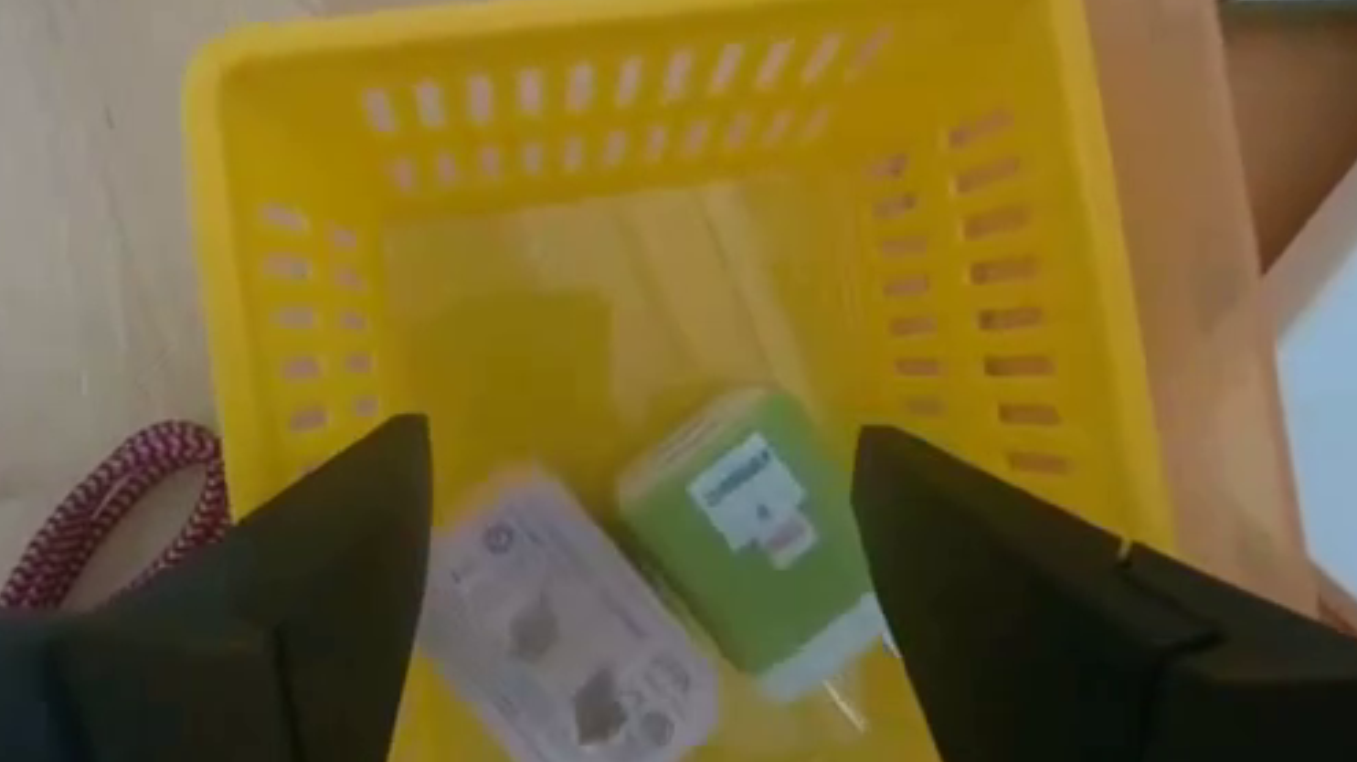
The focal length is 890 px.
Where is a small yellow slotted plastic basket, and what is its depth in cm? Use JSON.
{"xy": [642, 58], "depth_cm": 12.1}
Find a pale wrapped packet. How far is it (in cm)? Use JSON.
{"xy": [555, 645], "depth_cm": 11.8}
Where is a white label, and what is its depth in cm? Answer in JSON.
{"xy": [744, 522], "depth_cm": 12.8}
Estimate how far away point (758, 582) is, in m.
0.128
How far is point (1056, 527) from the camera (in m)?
0.074
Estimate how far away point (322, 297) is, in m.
0.127
